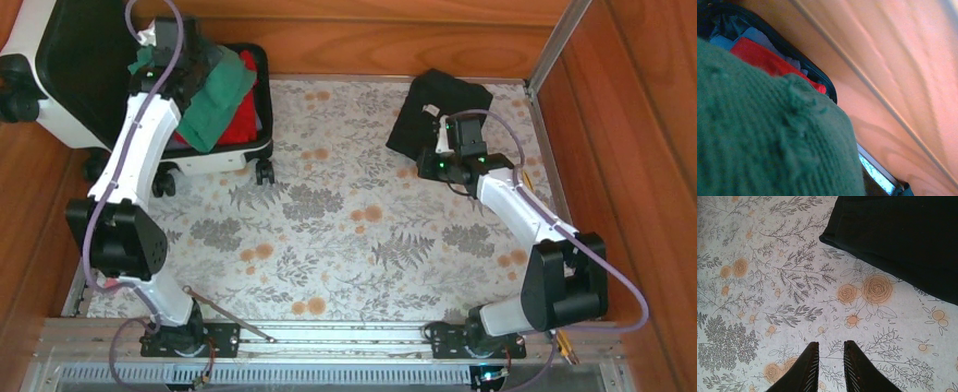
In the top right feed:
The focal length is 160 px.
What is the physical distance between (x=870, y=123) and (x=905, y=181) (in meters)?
0.338

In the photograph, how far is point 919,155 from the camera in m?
0.493

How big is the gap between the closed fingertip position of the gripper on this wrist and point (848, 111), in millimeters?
405

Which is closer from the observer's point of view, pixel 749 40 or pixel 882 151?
pixel 749 40

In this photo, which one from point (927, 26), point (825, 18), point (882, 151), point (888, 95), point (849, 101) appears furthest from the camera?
point (882, 151)

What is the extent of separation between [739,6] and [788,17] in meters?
0.102

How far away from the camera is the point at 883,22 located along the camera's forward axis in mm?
292

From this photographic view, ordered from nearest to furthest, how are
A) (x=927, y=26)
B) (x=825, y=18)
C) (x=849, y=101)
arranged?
(x=927, y=26) < (x=825, y=18) < (x=849, y=101)

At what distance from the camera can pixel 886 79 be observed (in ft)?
1.215

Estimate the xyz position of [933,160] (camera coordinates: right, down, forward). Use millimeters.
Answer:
(322, 192, 482)

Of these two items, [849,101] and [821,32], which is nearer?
[821,32]

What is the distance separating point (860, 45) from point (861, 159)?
0.381 metres

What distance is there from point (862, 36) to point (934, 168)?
479mm

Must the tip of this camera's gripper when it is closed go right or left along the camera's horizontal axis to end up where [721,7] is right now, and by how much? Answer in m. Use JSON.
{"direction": "left", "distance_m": 0.210}

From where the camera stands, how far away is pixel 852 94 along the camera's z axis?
44.5cm

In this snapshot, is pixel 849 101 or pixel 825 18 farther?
pixel 849 101

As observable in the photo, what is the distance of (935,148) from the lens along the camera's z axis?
0.446 metres

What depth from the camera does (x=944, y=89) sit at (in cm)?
32.7

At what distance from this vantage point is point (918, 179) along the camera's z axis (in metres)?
0.581

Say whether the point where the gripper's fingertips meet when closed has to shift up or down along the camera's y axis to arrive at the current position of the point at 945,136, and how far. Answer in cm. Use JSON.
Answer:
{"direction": "down", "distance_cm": 6.6}

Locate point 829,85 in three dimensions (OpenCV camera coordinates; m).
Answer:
(0.004, -0.033, 0.424)

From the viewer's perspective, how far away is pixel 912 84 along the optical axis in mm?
351

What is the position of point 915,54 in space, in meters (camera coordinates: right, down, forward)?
(0.171, -0.083, 0.306)

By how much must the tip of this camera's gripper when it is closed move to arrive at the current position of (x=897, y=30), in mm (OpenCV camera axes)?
(127, -156, 197)

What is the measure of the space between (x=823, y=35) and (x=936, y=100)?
11.46 inches

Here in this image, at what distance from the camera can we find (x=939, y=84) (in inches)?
12.78

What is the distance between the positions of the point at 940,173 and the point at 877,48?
469 mm
